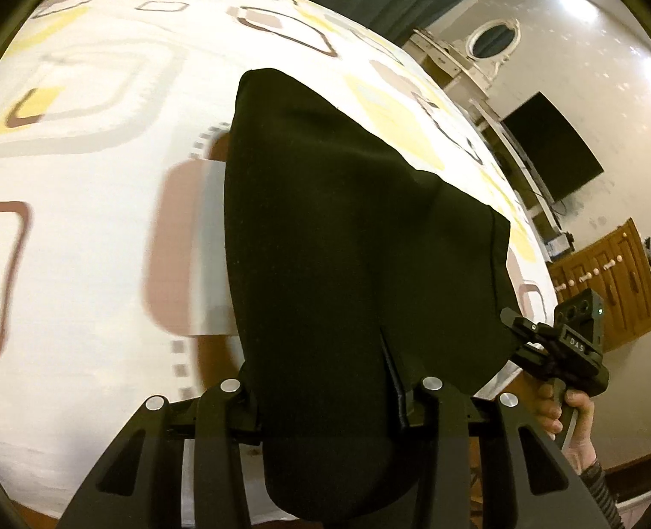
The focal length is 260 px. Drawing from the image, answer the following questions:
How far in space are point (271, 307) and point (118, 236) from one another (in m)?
0.108

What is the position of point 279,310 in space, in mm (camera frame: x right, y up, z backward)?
(-15, -15, -85)

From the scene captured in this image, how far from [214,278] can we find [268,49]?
0.382m

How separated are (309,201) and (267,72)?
0.113 metres

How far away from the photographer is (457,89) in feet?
5.942

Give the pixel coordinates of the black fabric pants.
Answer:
(354,239)

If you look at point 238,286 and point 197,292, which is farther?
point 197,292

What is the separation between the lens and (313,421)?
0.067 meters

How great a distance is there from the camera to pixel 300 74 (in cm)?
30.6

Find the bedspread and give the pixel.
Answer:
[97, 162]

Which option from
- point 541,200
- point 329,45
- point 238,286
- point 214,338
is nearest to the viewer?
point 238,286

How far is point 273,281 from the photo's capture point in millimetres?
89

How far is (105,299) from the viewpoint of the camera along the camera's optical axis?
99 mm

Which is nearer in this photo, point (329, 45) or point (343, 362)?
point (343, 362)

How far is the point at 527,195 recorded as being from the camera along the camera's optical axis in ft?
4.657

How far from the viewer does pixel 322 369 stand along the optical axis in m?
0.078

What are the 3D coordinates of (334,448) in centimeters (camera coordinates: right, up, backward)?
(0.2, -5.3, -6.2)

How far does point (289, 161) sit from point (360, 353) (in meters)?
0.088

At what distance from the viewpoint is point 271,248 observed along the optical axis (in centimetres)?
9.4
